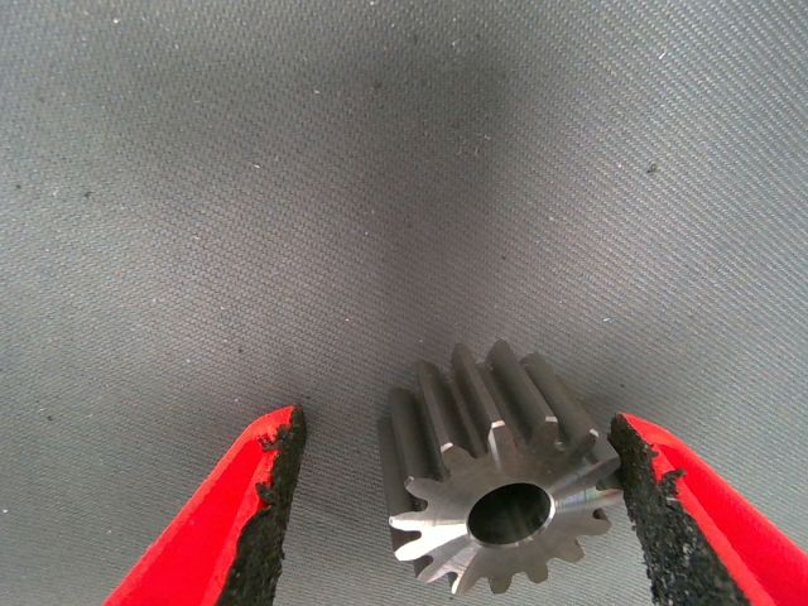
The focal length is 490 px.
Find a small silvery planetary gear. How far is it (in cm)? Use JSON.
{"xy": [498, 466], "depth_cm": 7.7}
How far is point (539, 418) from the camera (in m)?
0.077
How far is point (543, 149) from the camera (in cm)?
8.3
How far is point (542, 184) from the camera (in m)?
0.086
